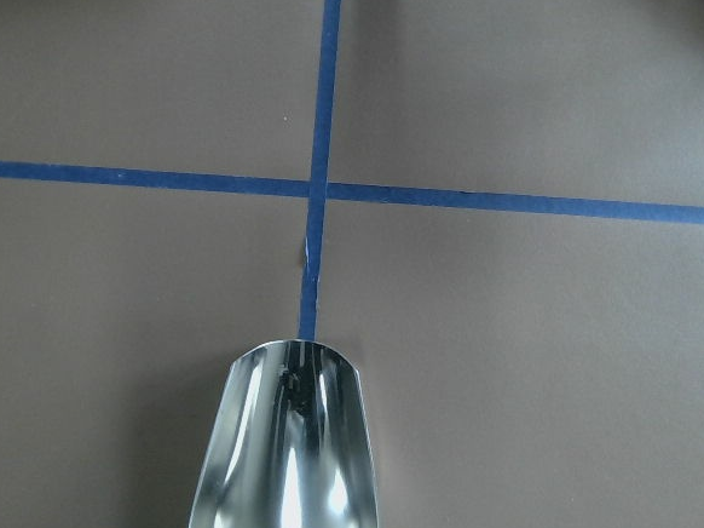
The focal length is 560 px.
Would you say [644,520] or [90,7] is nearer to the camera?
[644,520]

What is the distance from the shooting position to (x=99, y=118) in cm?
33.9

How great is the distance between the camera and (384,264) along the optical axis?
13.04 inches

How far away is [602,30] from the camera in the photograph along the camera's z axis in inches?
13.40

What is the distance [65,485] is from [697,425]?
1.212ft

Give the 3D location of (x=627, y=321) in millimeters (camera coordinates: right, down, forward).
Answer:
(162, 34, 328)

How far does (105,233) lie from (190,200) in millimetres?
54

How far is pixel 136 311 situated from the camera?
0.331 m

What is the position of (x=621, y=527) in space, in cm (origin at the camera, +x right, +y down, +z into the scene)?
(15.5, 15.2, 32.0)

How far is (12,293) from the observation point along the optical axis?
0.332 meters

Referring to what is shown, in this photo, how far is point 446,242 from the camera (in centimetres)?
33.2

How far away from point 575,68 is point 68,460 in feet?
1.247

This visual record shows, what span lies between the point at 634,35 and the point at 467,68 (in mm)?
103

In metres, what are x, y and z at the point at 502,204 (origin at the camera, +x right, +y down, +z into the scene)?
(0.089, -0.036, 0.333)

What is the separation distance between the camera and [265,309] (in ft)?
1.083

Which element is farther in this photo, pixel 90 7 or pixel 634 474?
pixel 90 7

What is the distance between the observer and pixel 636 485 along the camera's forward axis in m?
0.321

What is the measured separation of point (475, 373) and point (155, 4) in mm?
295

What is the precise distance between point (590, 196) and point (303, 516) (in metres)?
0.246

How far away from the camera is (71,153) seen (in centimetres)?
33.8
